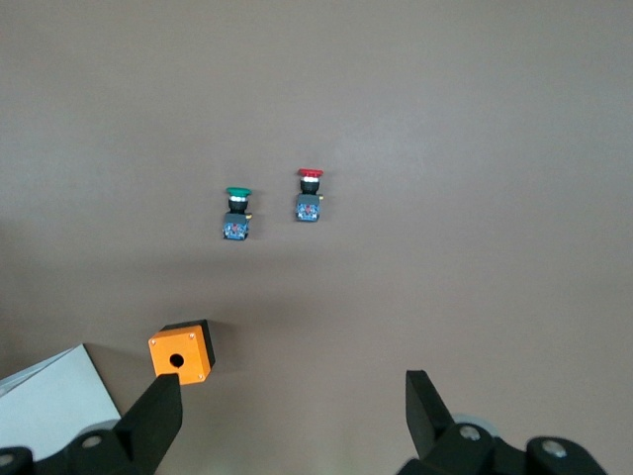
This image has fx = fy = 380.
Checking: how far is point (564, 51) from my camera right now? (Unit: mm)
It's roughly 574mm from the lens.
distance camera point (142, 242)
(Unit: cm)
Around 61.1cm.
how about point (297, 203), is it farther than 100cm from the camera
no
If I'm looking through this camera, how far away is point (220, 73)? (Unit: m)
Roughly 0.578m from the viewpoint.
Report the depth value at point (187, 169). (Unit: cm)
Estimated at 59.7cm.
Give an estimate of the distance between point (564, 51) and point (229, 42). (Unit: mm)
The distance is about 505mm.
